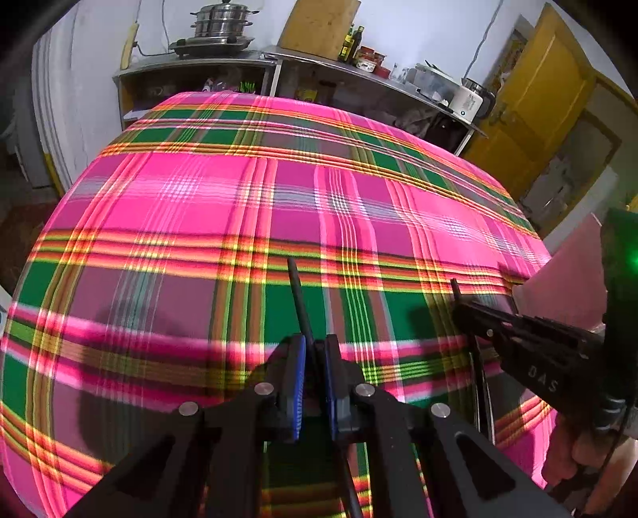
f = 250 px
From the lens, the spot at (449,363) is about 0.144 m away.
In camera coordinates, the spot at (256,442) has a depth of 0.057 m.
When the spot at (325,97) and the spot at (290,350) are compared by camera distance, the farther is the spot at (325,97).
